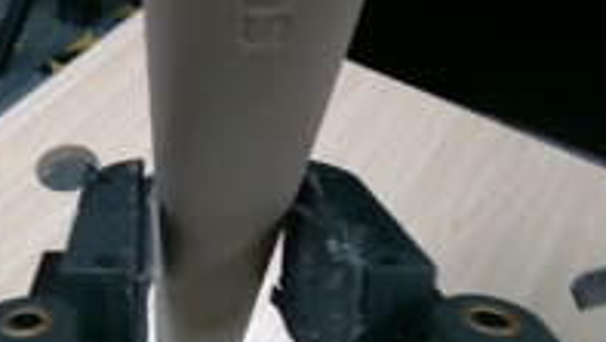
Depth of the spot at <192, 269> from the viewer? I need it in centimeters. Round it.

I'd estimate 11 centimeters.

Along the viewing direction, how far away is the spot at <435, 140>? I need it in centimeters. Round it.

I'd estimate 57 centimeters.

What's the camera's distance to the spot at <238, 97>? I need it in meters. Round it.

Around 0.07 meters.

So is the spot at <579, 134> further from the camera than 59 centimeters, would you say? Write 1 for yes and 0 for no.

1

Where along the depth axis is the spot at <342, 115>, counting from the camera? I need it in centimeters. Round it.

58 centimeters.

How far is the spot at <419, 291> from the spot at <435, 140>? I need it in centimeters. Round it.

I'd say 50 centimeters.

